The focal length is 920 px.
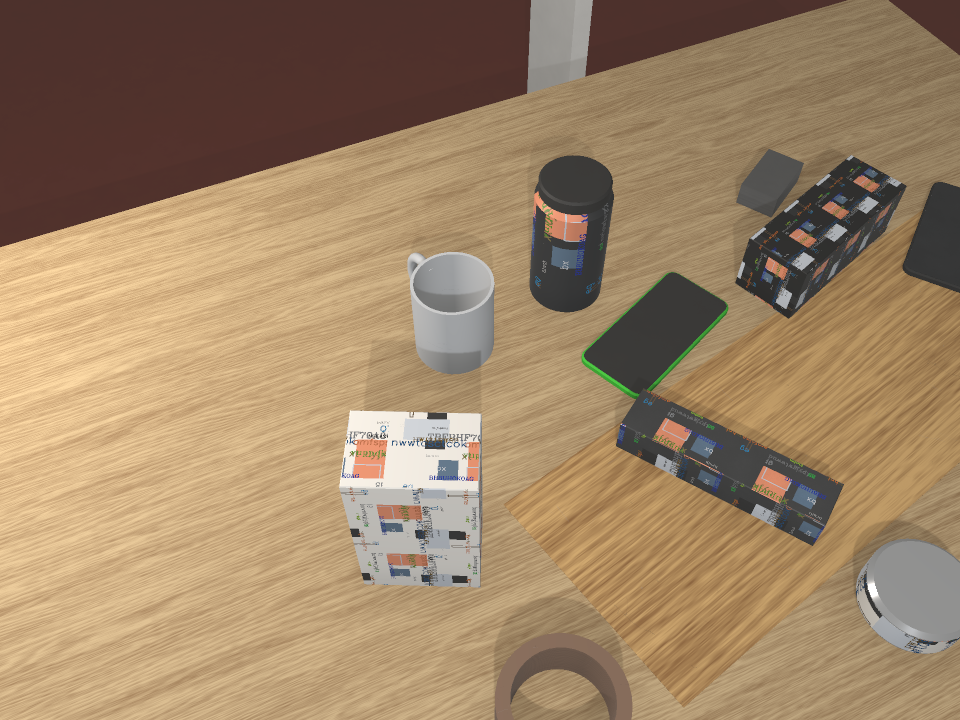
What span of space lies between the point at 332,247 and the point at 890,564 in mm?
619

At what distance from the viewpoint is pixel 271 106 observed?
98.18 inches

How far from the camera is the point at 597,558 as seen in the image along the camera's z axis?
30.26 inches

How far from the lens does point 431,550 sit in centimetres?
70.1

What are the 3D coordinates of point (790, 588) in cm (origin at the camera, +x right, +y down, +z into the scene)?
(25.4, 18.7, 75.1)

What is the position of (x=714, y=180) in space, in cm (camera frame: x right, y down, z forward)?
(26.8, -20.5, 104.8)

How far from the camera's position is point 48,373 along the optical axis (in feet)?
2.92

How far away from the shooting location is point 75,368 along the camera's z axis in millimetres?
892

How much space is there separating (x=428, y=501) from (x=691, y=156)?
2.031 ft

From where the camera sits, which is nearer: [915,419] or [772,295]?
[915,419]

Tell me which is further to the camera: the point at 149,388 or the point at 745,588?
the point at 149,388

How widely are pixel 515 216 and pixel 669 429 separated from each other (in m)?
0.33

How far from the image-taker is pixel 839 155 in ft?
3.52

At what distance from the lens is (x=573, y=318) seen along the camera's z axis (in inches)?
36.47

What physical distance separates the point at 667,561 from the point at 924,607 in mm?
196

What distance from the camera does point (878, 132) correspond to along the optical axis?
109.7 centimetres

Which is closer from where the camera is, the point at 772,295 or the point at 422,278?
the point at 422,278
